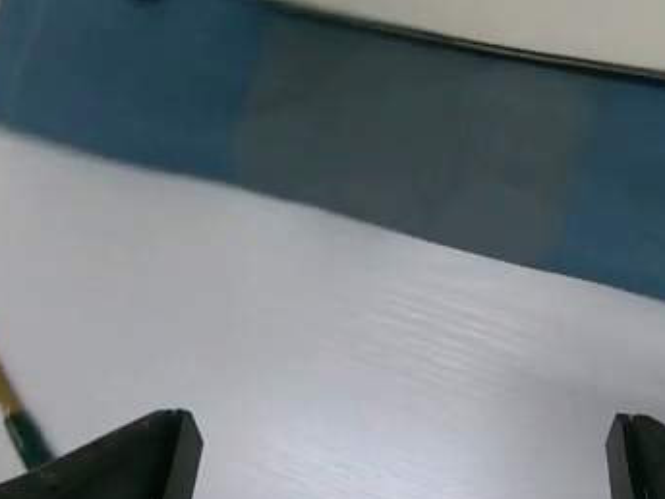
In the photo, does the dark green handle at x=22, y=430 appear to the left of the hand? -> yep
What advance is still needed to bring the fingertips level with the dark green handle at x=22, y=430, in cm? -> 12.5
